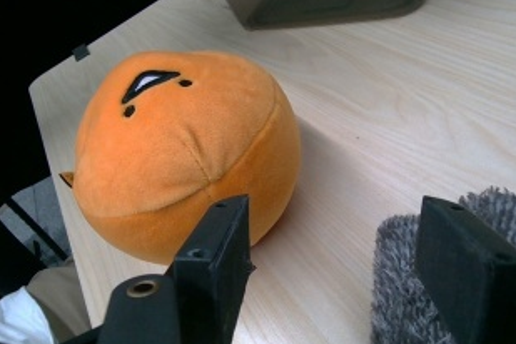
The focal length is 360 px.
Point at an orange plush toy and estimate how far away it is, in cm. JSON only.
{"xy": [189, 142], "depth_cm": 14.7}
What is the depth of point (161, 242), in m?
0.16
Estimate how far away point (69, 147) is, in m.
0.36
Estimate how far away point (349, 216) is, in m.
0.21
